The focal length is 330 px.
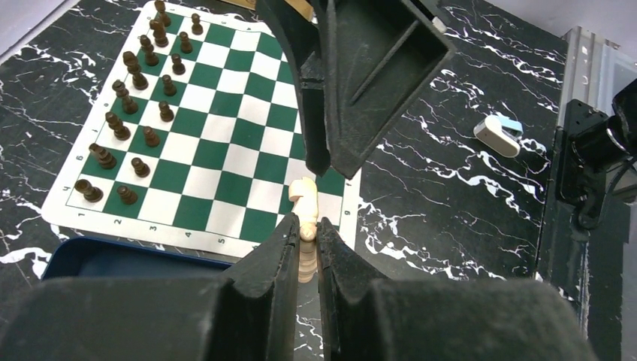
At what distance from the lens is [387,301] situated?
0.105ft

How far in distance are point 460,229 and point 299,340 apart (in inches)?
9.52

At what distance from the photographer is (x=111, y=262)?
0.324 m

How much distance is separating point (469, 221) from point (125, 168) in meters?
0.425

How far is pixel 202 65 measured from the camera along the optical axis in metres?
0.433

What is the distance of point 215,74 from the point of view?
432mm

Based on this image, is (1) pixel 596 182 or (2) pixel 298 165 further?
(1) pixel 596 182

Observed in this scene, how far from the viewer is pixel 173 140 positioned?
0.387m

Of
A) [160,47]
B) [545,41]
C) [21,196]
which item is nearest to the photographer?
[21,196]

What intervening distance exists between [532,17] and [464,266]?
0.530 m

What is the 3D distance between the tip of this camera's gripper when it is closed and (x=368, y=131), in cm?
5.5

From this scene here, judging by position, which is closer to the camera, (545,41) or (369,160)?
(369,160)

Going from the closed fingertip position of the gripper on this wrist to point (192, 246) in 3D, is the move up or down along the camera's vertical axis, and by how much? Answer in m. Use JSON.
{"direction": "down", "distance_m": 0.049}

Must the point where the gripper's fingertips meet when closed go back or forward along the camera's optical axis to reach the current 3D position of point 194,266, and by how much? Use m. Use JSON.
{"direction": "forward", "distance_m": 0.188}

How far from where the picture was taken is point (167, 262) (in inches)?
13.12

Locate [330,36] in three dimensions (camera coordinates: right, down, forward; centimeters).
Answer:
(0.8, -6.7, 14.8)

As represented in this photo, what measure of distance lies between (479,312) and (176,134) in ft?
1.337

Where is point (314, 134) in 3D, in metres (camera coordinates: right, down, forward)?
(0.001, -0.031, 0.206)

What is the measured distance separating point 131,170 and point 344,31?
12.12 inches

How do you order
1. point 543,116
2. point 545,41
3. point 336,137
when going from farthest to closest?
point 545,41, point 543,116, point 336,137

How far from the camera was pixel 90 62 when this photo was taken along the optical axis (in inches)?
16.04

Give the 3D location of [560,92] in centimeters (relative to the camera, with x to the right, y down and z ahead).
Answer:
(42.2, -15.5, 54.5)

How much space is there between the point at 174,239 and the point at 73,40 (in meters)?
0.302

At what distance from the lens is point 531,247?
423 mm

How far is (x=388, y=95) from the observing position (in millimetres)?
163

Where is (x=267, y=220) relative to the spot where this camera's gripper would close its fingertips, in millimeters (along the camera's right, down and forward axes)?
(-49, 24, 221)

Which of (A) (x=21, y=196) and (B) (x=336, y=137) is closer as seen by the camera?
(B) (x=336, y=137)
